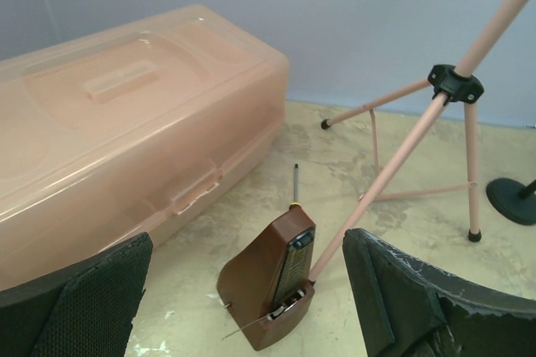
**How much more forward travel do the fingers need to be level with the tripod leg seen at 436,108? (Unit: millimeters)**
223mm

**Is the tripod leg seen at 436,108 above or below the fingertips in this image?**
Above

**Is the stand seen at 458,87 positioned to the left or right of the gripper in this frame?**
Right

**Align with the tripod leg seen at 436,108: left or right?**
Right

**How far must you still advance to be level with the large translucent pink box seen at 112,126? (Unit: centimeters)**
16.1cm

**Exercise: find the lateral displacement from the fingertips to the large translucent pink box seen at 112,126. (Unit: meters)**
0.141m left

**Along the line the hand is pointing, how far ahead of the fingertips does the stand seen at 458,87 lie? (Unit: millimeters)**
229mm

